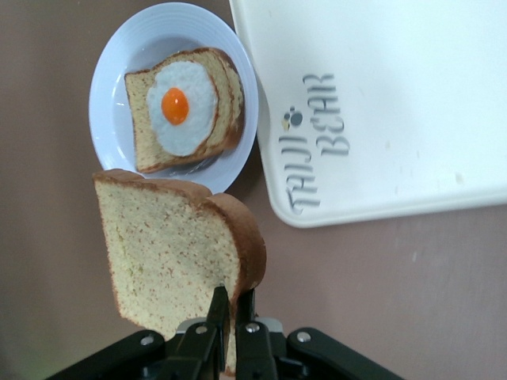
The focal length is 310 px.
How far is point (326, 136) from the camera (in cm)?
30.0
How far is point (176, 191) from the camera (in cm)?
16.1
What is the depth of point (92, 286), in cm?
45.1
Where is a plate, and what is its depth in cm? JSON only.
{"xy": [164, 29], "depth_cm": 32.8}
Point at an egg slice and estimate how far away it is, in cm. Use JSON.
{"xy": [182, 100], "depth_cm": 30.4}
